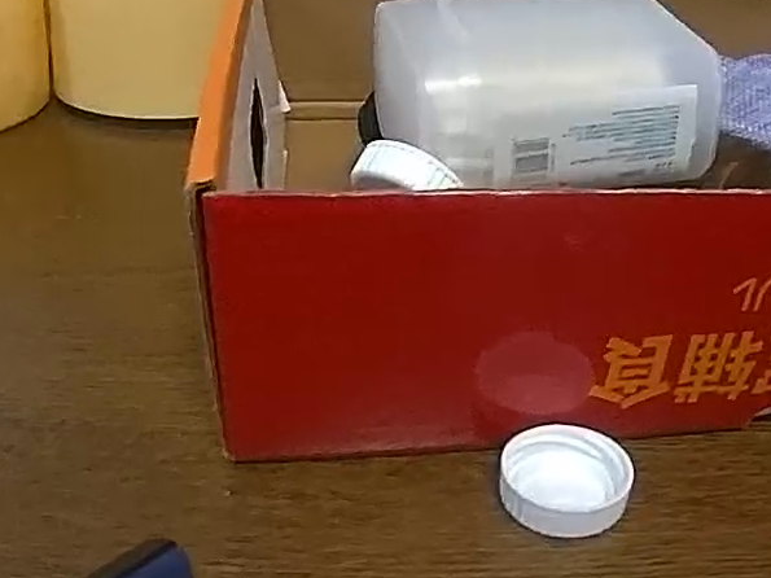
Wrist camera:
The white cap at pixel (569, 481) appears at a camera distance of 21.2 cm.
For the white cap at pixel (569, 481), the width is 3.0 cm.
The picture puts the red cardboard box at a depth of 20.4 cm.
